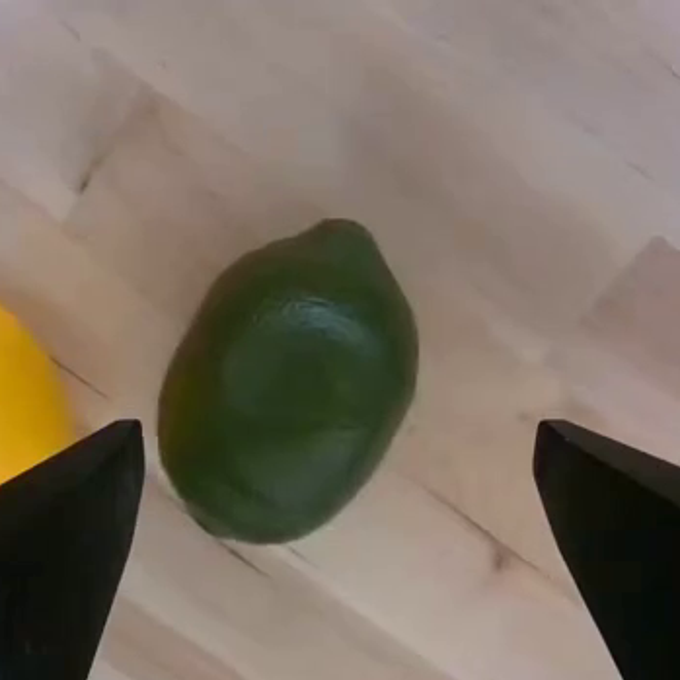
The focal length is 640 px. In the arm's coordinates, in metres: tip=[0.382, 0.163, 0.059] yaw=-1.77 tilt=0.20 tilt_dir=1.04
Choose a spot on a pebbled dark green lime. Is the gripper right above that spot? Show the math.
Pebbled dark green lime: at (287, 392)
Going straight down, the gripper lands at: (364, 415)
Gap right in the picture ≈ -0.015 m
Gap up in the picture ≈ 0.005 m
Picture right, in the arm's axes = (cos(yaw), sin(yaw)) = (cos(-1.77), sin(-1.77)) = (-0.198, -0.980)
Picture up, in the arm's axes = (-sin(yaw), cos(yaw)) = (0.980, -0.198)
Move = gap right × picture right + gap up × picture up = -0.015 × (-0.198, -0.980) + 0.005 × (0.980, -0.198) = (0.008, 0.014) m
Target = tip + move = (0.382, 0.163) + (0.008, 0.014) = (0.390, 0.177) m
Distance to move = √(0.008² + 0.014²) = 0.016 m
Lined up (within 0.02 m)? 0.016 < 0.02, so yes
